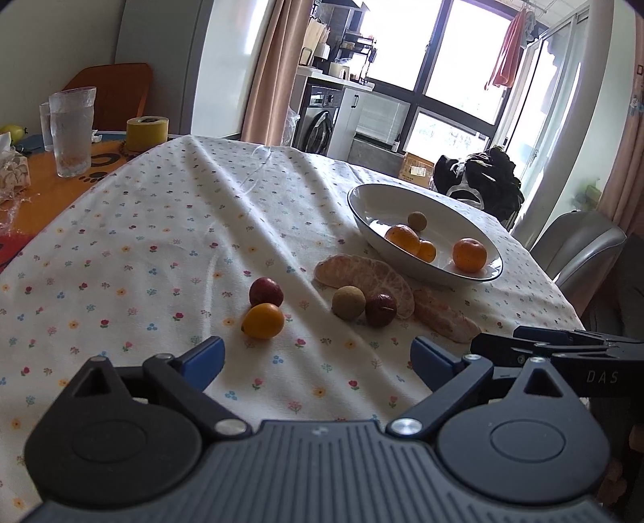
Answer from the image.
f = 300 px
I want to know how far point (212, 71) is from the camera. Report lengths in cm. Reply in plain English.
Point (212, 71) appears at a camera distance of 81.6 centimeters.
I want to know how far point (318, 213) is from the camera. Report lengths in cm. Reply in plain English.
Point (318, 213) appears at a camera distance of 36.8 centimeters.
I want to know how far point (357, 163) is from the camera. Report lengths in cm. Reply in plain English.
Point (357, 163) appears at a camera distance of 283.9 centimeters.
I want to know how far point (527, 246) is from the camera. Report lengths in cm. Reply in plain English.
Point (527, 246) appears at a camera distance of 119.0 centimeters.
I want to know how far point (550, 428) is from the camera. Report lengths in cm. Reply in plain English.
Point (550, 428) appears at a camera distance of 4.7 centimeters.
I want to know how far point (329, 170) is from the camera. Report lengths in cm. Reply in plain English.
Point (329, 170) appears at a camera distance of 52.1 centimeters.
